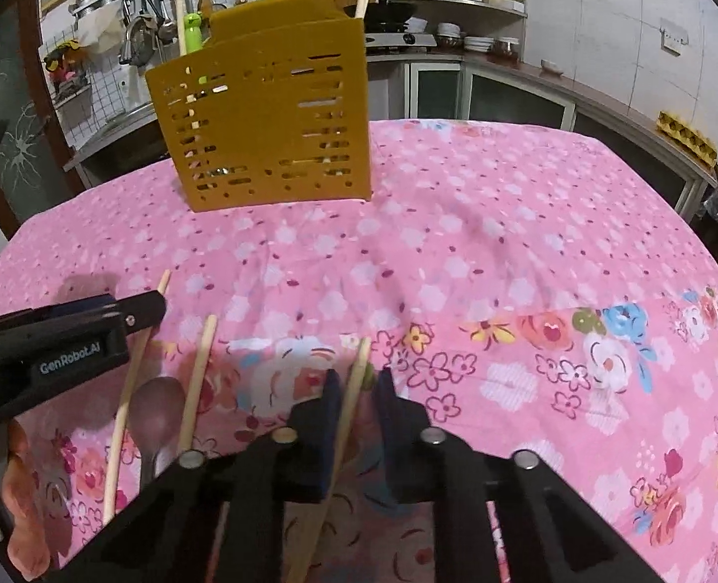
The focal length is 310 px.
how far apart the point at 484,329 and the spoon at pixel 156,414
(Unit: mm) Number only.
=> 163
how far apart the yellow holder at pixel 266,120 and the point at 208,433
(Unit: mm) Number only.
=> 184
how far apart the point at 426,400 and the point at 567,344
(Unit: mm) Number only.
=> 80
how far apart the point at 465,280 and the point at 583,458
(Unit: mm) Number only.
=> 110
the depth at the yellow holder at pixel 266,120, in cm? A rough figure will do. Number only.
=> 17
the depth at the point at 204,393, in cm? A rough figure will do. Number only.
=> 12
